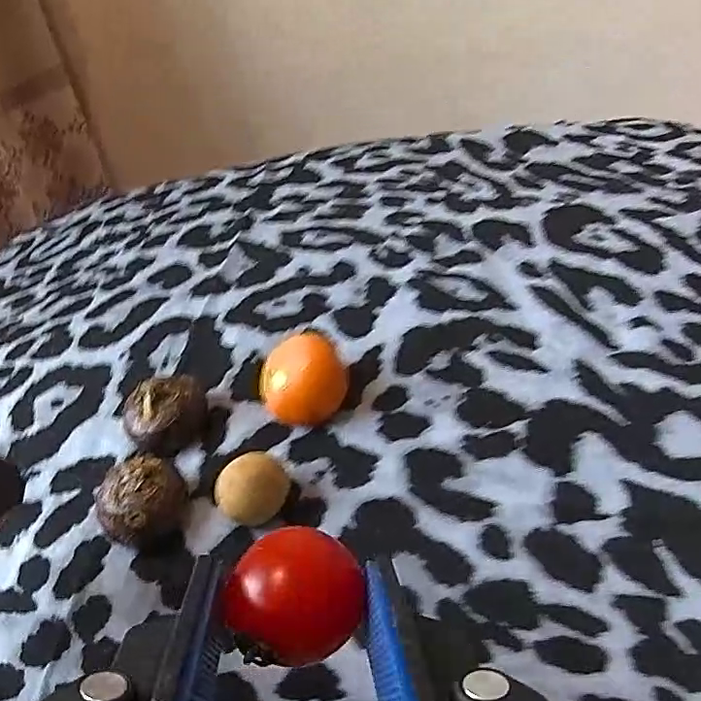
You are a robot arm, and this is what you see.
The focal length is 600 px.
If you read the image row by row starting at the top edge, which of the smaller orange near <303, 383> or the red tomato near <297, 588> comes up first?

the smaller orange

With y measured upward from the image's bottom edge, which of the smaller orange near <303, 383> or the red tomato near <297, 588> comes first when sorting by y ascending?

the red tomato

